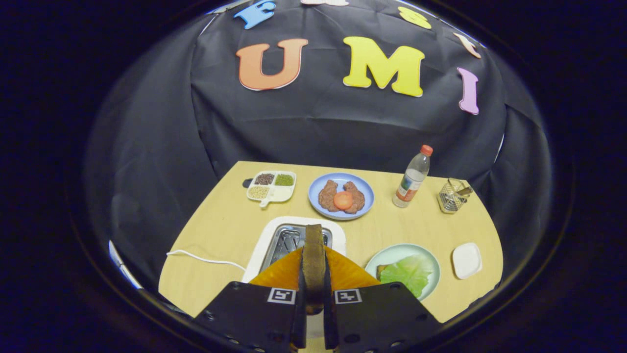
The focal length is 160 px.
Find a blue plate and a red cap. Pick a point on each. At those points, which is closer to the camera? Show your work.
Blue plate: pixel (340, 178), depth ≈ 55.6 cm
Red cap: pixel (425, 150), depth ≈ 33.6 cm
Depths: 33.6 < 55.6
Answer: red cap
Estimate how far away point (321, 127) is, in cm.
65.6
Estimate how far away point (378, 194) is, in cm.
51.1
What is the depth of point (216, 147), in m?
0.668
